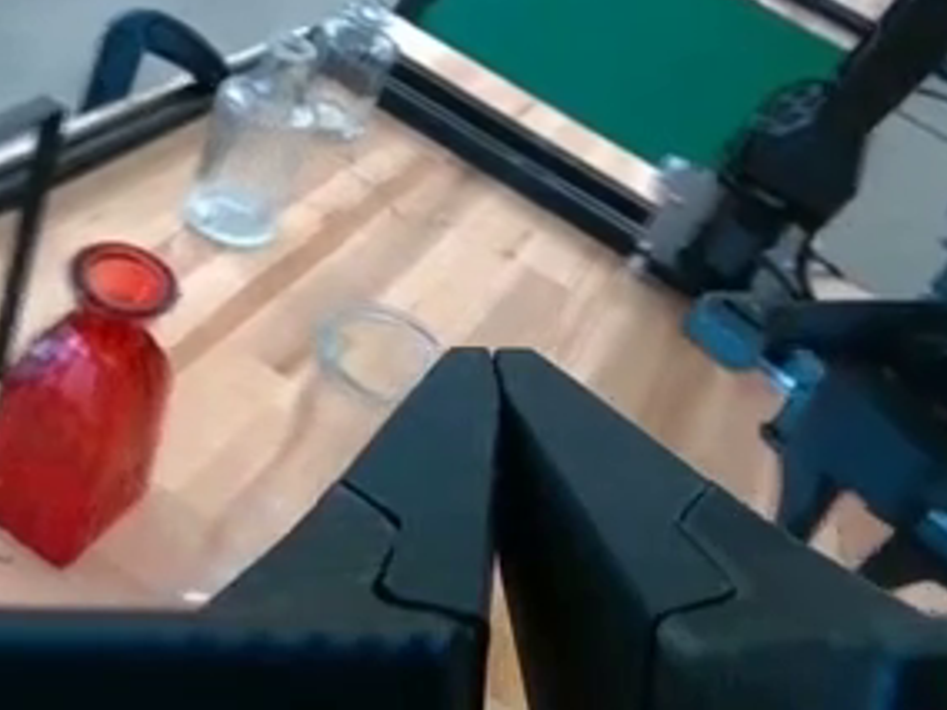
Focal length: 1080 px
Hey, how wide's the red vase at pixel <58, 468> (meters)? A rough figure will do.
0.06 m

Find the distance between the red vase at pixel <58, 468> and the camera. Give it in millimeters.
377 mm

